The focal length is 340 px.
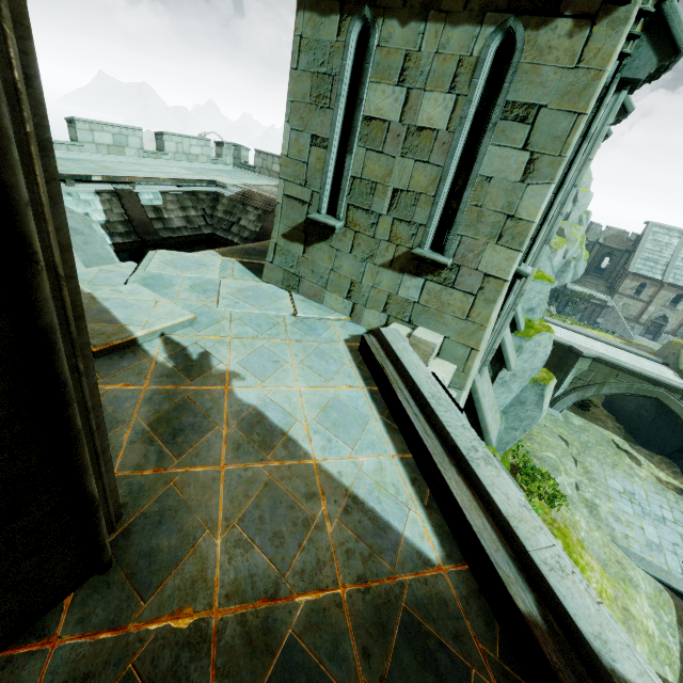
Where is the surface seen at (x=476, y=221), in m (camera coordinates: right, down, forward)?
(1.55, -1.38, 3.92)

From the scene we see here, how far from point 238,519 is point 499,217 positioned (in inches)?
152

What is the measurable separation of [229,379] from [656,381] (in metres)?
26.1

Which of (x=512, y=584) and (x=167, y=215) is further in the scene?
(x=167, y=215)

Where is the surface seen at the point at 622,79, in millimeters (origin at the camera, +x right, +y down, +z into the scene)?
(3339, -3111, 4055)

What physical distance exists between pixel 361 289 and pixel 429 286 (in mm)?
992

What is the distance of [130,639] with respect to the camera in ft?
5.46

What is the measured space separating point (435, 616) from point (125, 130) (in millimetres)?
17714

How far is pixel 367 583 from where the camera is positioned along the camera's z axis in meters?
2.10

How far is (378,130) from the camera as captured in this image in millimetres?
4121

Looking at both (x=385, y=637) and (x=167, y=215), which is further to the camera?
(x=167, y=215)

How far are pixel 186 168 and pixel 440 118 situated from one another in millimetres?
15353

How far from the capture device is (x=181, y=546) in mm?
2057

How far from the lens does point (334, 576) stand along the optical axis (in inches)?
82.4

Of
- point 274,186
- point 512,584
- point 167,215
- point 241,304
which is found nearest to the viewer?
point 512,584

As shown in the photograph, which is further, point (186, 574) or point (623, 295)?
point (623, 295)

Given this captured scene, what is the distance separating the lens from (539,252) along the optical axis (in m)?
5.11

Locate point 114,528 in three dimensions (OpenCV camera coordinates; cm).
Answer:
(-135, 112, 204)

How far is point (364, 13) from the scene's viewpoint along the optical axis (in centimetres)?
374

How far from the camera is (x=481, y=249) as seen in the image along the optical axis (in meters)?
3.99

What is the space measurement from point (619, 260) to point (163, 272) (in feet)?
199

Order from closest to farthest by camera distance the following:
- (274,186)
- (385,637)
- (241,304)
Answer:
1. (385,637)
2. (241,304)
3. (274,186)

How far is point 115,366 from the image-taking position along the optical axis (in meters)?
3.28
